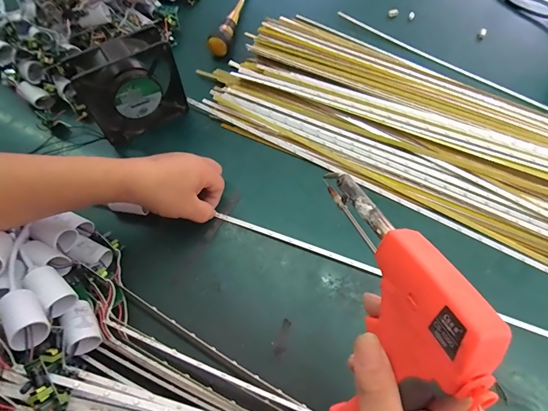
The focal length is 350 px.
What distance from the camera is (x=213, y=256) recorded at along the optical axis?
40.8 cm

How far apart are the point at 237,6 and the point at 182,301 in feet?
1.658

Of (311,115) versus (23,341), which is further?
(311,115)

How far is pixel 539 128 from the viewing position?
0.440 metres

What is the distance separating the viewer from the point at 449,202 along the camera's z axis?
1.411 ft

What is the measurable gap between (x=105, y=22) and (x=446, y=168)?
1.785 feet

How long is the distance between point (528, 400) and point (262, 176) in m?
0.373

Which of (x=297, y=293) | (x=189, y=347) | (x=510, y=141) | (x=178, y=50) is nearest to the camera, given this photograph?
(x=189, y=347)

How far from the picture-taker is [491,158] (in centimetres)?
42.8

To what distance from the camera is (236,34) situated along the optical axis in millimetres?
566

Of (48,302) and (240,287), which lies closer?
(48,302)

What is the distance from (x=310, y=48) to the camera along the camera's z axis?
0.514m

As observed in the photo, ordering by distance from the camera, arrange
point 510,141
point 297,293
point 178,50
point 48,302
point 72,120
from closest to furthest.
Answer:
point 48,302, point 297,293, point 510,141, point 72,120, point 178,50

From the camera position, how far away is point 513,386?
347mm

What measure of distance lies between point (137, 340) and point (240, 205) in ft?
0.633

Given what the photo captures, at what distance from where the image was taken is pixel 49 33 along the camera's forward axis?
0.516 meters

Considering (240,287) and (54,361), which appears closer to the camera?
(54,361)

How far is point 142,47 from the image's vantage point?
0.400 m

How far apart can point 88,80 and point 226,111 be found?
0.591 feet

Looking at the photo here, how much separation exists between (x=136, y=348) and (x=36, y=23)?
19.03 inches

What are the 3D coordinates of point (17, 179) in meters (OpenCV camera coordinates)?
(-0.229, -0.023, 0.310)

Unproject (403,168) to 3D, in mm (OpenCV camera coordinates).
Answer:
(168, -47, 449)

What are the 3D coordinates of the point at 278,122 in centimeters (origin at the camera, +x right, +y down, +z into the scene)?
(0.7, -11.6, 48.6)
